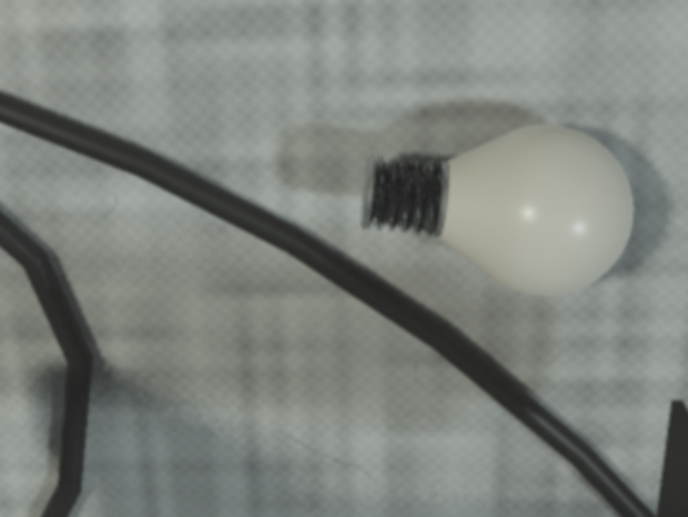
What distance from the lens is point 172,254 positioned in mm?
205

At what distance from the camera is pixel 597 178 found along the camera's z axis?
17.6 cm

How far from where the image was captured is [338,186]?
7.85 inches

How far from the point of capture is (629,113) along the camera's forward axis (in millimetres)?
194

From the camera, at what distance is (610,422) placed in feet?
0.718

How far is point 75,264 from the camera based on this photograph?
0.206 meters

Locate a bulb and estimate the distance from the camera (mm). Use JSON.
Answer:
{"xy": [513, 206], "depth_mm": 175}

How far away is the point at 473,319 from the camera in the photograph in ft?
0.689

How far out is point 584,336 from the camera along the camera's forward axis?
21.1cm
